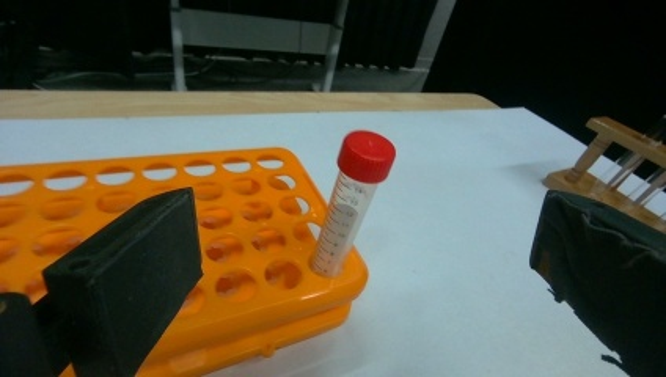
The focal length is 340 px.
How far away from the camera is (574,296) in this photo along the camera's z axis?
73 mm

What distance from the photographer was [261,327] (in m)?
0.154

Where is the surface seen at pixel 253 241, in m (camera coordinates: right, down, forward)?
(-0.041, 0.027, 0.177)

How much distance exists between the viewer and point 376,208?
11.52 inches

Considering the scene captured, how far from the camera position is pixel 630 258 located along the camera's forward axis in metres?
0.061

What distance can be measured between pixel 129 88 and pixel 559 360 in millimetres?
1819

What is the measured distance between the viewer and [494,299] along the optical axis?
24.1cm

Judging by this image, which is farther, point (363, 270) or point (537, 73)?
point (537, 73)

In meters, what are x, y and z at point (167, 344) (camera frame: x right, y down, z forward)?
(-0.065, 0.061, 0.132)

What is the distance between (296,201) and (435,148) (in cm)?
24.8

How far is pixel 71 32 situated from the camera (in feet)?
4.640

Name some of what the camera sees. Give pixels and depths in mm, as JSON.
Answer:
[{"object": "orange rack", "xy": [237, 236], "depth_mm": 174}, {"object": "red-capped tube", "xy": [354, 203], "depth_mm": 138}]

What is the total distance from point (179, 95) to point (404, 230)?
0.313m

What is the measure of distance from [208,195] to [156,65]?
194.6 cm

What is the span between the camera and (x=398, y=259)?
0.823ft

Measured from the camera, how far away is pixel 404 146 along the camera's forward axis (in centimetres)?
38.9

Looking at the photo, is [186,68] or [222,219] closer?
[222,219]

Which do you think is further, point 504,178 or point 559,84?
point 559,84
